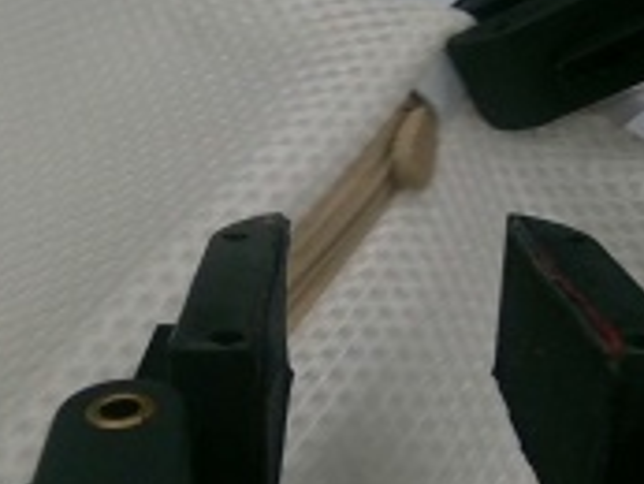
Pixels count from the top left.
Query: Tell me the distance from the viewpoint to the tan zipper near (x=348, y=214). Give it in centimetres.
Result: approximately 15.1 centimetres
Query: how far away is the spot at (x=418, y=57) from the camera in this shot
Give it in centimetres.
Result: approximately 15.8 centimetres
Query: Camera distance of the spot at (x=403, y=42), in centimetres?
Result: approximately 15.9 centimetres
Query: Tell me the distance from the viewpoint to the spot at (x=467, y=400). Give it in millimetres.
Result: approximately 151 millimetres
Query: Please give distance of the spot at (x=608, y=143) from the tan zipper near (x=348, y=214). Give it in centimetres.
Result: approximately 6.0 centimetres
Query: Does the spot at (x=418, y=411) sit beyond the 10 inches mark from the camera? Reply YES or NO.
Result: NO
